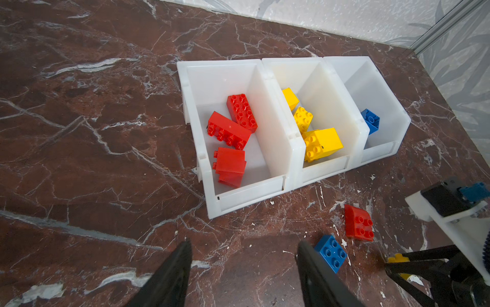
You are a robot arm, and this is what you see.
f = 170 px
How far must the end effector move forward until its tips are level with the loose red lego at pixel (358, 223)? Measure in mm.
~128 mm
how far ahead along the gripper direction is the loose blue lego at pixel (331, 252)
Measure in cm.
~8.9 cm
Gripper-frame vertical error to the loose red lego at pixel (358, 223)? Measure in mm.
down by 123 mm
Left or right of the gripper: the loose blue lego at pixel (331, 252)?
right
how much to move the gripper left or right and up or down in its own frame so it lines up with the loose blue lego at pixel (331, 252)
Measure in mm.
right by 120 mm, down by 130 mm
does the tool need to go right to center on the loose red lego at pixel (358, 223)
yes
